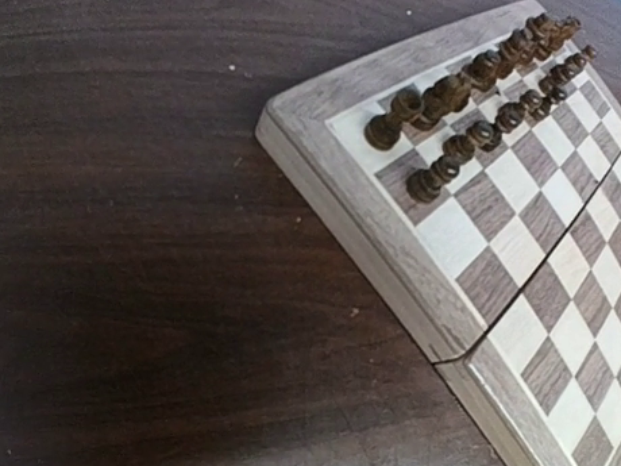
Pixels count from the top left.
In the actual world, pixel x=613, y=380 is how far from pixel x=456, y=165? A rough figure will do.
Close to 6 in.
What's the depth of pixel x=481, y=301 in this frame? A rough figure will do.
8 in, roughly.
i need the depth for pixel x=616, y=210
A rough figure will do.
About 10 in.
